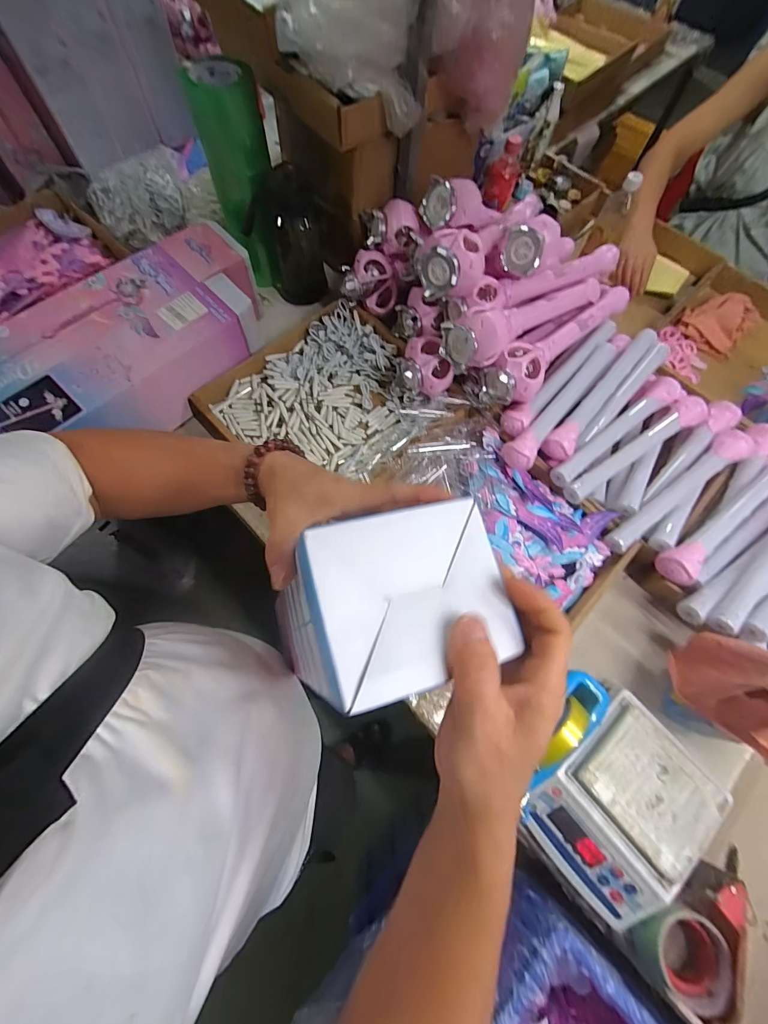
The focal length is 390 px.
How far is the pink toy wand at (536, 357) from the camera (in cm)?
69.1
